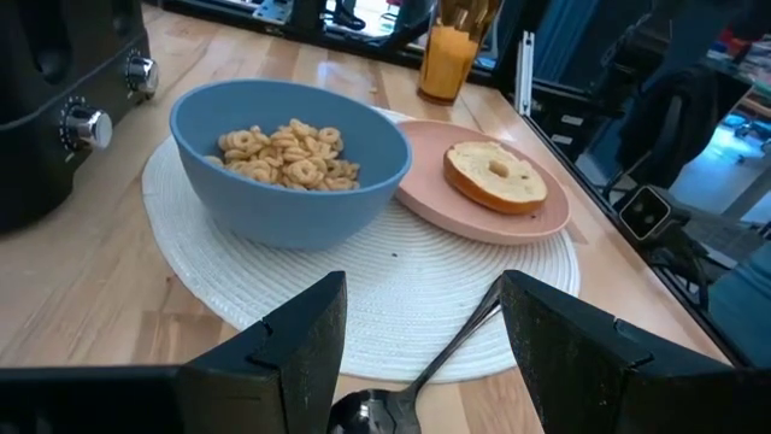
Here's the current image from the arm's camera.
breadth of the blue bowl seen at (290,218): 12.7 centimetres.
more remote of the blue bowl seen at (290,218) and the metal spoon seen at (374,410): The blue bowl.
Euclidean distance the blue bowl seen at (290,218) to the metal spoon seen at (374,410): 10.7 centimetres.
